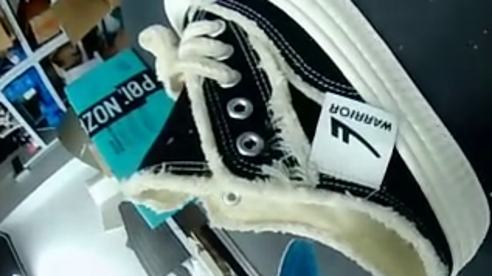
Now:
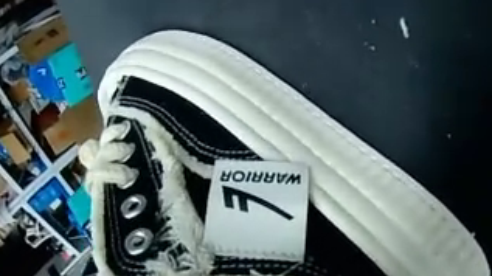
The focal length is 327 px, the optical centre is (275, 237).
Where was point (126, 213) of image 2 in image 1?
[232, 113]
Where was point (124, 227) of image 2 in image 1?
[233, 126]
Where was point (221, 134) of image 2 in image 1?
[329, 66]
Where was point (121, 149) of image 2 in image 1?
[217, 47]
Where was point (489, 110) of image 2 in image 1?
out of view
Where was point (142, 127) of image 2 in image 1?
[242, 33]
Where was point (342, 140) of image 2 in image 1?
[419, 100]
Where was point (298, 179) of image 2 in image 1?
[389, 127]
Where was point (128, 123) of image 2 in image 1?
[222, 23]
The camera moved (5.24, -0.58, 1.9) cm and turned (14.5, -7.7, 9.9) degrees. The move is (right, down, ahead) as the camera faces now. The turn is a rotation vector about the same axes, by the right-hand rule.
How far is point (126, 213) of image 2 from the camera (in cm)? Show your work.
In image 1: (232, 113)
Lens distortion: too large to triangulate
Depth by eye: about 12.1 cm
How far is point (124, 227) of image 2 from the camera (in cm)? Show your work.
In image 1: (233, 126)
Lens distortion: too large to triangulate
Depth by eye: about 11.8 cm
